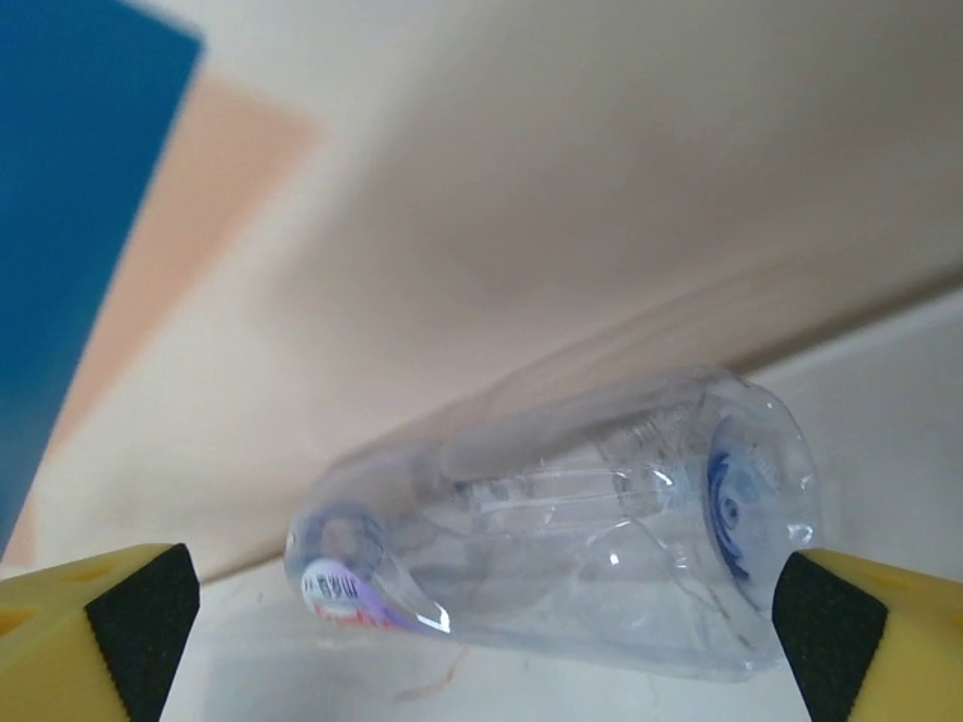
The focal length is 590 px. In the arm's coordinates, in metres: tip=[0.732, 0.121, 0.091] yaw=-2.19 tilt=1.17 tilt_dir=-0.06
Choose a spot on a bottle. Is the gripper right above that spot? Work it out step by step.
Bottle: pixel (617, 525)
Spot straight below the gripper: (724, 591)
Gap right in the image ≈ -0.030 m
Gap up in the image ≈ 0.018 m
Image right, in the arm's axes = (cos(yaw), sin(yaw)) = (cos(-2.19), sin(-2.19)) = (-0.580, -0.814)
Image up, in the arm's axes = (-sin(yaw), cos(yaw)) = (0.814, -0.580)
Move = gap right · image right + gap up · image up = -0.030 · (-0.580, -0.814) + 0.018 · (0.814, -0.580) = (0.032, 0.014) m
Target = tip + move = (0.732, 0.121) + (0.032, 0.014) = (0.764, 0.135) m
Length of the move = √(0.032² + 0.014²) = 0.035 m
Lined up (within 0.02 m)? 0.035 ≥ 0.02, so no
